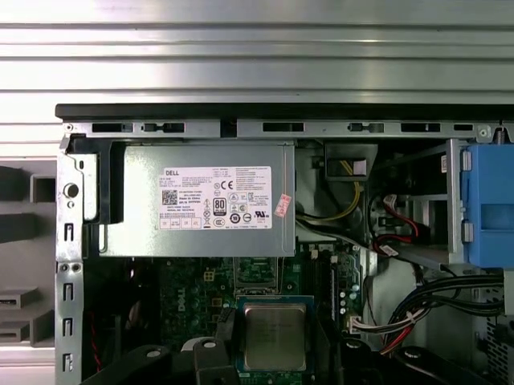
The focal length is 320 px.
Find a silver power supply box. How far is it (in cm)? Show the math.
Pixel: (201, 198)
Edges: (123, 199), (293, 199)
Apparent span = 293 - 123 = 170 px
True span ~ 11.6 cm
Depth = focal length * true span / apparent span = 320 * 11.6 / 170 = 21.8 cm
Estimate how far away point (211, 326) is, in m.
0.354
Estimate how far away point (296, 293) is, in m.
0.359
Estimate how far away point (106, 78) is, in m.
0.376
